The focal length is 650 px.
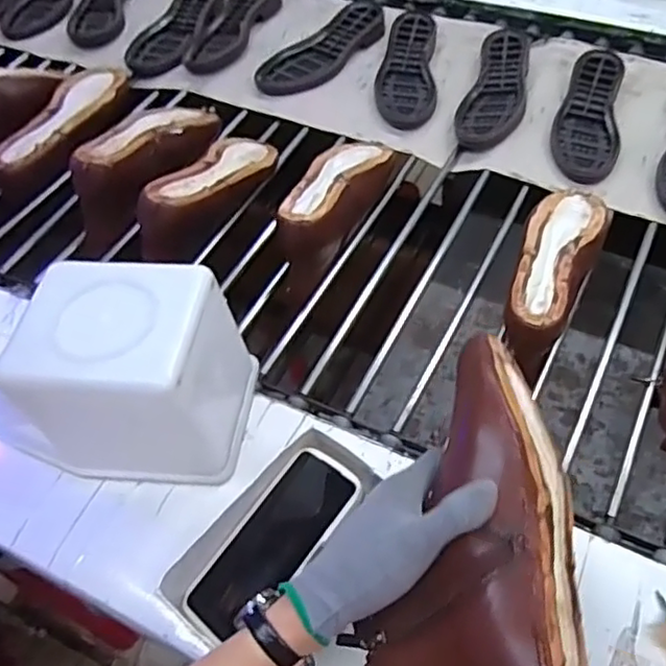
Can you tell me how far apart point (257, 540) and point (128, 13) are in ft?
3.59

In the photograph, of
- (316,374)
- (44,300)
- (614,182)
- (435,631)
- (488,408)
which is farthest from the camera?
(614,182)

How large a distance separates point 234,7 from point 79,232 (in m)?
0.55

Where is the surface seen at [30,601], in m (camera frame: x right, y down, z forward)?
(-0.612, 0.557, 1.405)

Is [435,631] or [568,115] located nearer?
[435,631]

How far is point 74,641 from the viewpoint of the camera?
1.40 meters

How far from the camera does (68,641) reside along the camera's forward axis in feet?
4.58

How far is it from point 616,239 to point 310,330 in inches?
16.15

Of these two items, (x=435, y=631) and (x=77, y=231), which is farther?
(x=77, y=231)

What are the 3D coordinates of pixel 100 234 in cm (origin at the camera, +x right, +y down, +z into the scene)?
(-29.6, -12.7, 89.1)

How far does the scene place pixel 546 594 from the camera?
1.132ft

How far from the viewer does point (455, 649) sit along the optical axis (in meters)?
0.35

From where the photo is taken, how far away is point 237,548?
0.57 metres

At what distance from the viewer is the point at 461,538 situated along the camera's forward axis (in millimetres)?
380

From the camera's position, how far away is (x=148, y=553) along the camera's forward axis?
596 mm

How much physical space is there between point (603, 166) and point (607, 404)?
1.066ft

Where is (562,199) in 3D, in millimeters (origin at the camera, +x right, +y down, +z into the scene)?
(280, -160, 763)

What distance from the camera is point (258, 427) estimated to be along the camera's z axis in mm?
653

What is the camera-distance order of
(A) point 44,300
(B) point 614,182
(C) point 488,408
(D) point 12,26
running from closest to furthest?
(C) point 488,408 → (A) point 44,300 → (B) point 614,182 → (D) point 12,26

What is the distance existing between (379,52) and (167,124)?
0.38 m

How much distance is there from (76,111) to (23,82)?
0.419 ft

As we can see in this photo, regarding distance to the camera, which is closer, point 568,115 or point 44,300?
point 44,300

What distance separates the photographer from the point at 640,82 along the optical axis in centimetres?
95.7
